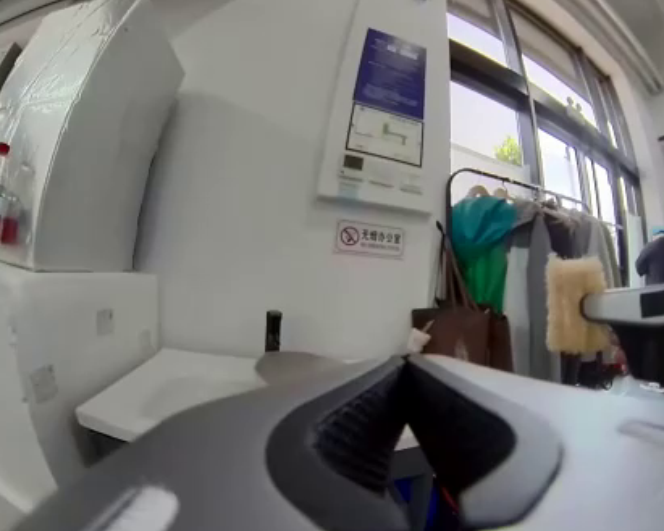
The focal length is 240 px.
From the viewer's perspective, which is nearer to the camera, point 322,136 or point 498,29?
point 322,136

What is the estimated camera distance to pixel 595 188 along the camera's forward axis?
139.4 centimetres

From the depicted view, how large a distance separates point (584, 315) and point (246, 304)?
817mm

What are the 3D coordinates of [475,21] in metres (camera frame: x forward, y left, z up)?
(1.348, -1.199, 2.314)

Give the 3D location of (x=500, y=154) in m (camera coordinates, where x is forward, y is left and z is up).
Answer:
(1.325, -1.153, 0.787)

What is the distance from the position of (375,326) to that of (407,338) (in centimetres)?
13.2

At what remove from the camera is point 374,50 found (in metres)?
0.810

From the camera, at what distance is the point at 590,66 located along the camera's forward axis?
1.460 metres

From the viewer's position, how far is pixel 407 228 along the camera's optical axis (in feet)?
2.840

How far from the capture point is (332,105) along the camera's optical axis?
82.8 centimetres

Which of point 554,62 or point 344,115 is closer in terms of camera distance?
point 344,115

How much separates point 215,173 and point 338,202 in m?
0.429

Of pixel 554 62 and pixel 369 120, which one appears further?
pixel 554 62

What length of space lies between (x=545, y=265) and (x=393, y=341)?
0.578 m

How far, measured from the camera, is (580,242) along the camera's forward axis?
663mm

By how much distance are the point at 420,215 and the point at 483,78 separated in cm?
138.6

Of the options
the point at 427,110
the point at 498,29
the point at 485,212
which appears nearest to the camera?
the point at 485,212

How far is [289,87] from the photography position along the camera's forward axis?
2.663ft

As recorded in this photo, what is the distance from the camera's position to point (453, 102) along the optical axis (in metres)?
1.282

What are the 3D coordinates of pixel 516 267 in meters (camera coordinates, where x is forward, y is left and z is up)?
(0.647, -0.592, -0.018)

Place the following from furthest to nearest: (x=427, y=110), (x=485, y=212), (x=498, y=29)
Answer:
(x=498, y=29) → (x=427, y=110) → (x=485, y=212)

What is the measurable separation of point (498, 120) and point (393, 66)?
1144 millimetres

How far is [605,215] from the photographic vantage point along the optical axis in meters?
1.430
